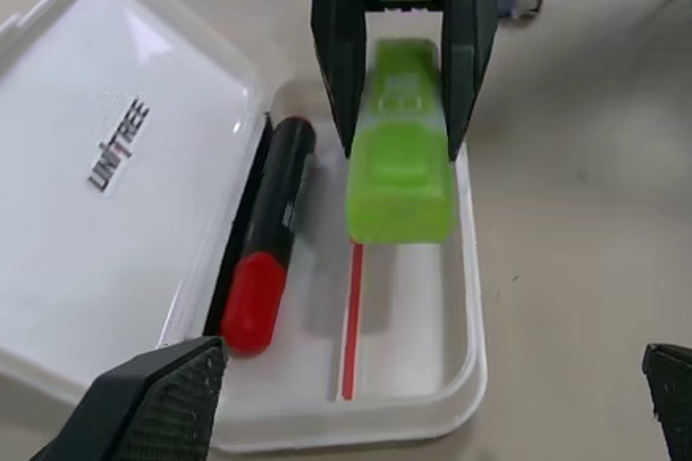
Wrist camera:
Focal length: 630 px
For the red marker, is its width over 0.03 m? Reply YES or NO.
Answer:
NO
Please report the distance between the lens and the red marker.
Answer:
0.214 m
